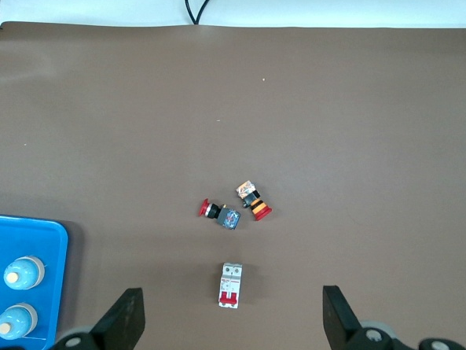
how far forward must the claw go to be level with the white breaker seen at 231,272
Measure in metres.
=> 0.391
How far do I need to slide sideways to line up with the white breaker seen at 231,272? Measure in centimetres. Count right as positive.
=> -2.6
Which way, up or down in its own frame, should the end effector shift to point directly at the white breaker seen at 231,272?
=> down
